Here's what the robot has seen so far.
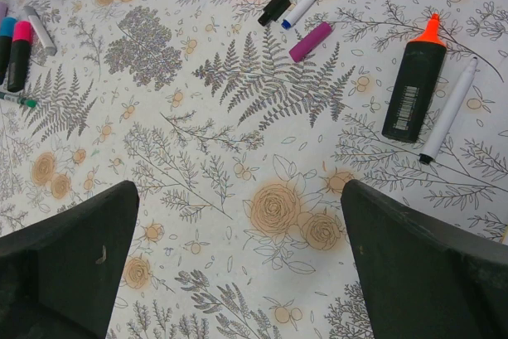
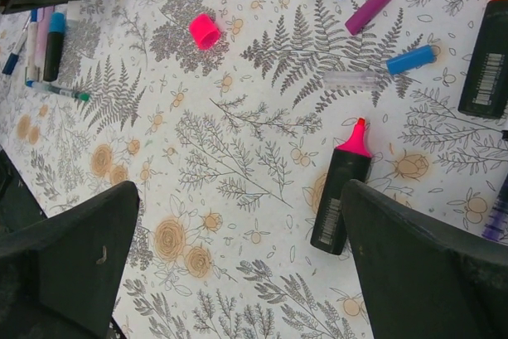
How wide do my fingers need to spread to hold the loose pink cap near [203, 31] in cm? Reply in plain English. Around 3.5 centimetres, I'd say.
